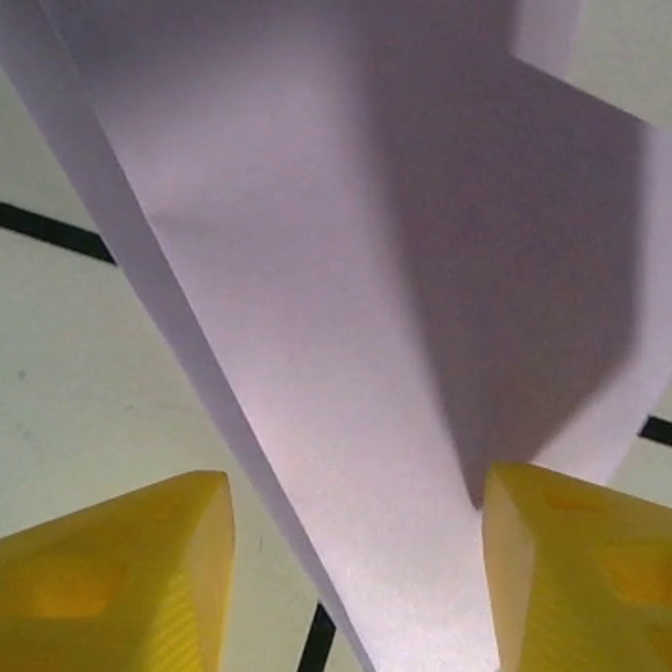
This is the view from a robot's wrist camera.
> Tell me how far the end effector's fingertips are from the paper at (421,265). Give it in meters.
~0.039 meters
